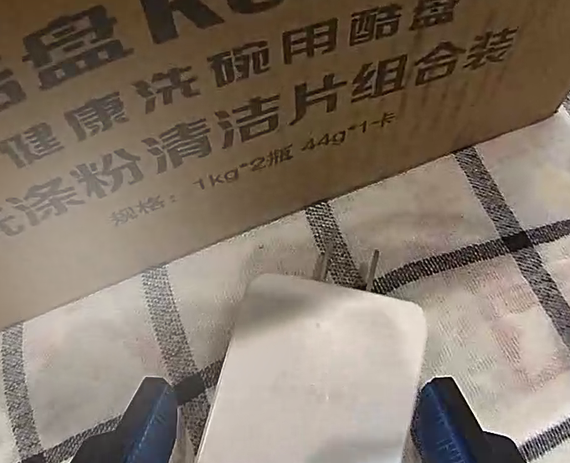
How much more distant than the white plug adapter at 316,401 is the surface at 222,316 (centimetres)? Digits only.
3.3

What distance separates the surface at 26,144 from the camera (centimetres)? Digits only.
8.1

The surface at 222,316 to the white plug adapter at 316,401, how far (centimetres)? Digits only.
4.3

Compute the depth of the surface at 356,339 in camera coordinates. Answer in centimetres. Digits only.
11.2

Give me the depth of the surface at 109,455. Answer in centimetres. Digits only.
8.7

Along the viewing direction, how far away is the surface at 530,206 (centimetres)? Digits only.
14.8

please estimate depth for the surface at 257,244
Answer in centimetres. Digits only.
14.8

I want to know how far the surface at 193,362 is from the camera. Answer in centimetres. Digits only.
13.4

